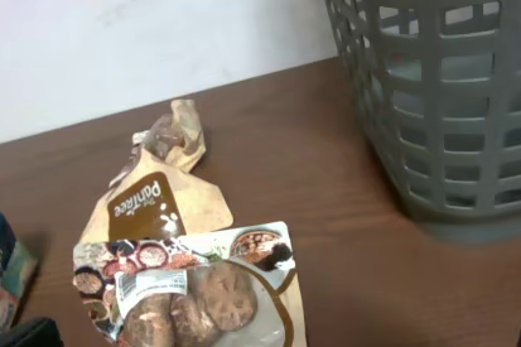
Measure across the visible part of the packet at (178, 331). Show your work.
Real span ≈ 12.8 cm
Opposite edges: (106, 337), (303, 321)
Span in the image = sqrt((303 - 106)^2 + (337 - 321)^2) = 198 px
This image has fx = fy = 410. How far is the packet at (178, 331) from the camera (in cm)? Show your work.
Distance from the camera = focal length * real span / span in the image = 410 * 12.8 / 198 = 26.5 cm
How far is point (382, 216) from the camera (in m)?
0.33
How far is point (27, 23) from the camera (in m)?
0.56
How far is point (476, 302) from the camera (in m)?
0.26
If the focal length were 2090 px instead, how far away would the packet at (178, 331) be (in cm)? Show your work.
Distance from the camera = focal length * real span / span in the image = 2090 * 12.8 / 198 = 135.1 cm
